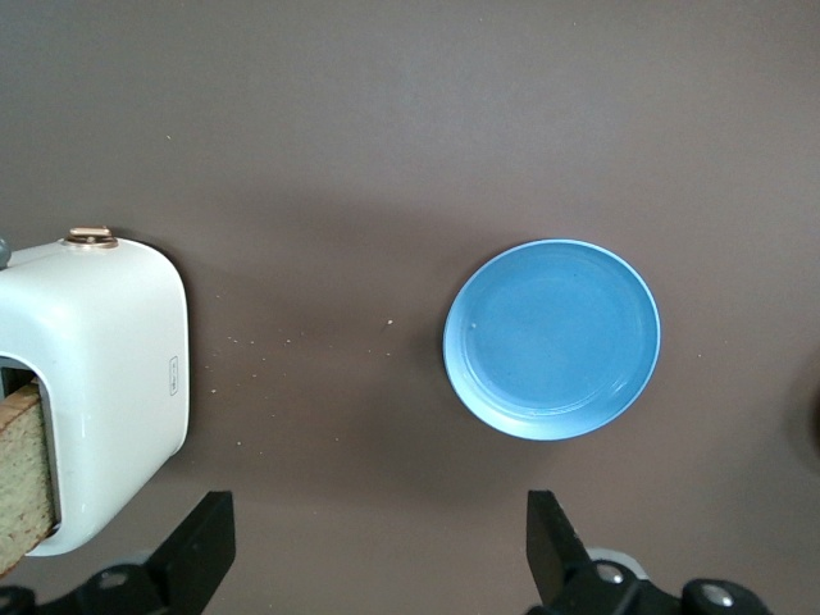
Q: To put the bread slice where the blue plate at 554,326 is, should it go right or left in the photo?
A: Right.
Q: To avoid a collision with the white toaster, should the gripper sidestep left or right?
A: Right.
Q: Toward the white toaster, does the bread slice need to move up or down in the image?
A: Up.
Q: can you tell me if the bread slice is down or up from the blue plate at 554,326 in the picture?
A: Down.
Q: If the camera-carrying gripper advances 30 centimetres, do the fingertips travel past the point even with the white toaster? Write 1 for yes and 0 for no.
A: 1
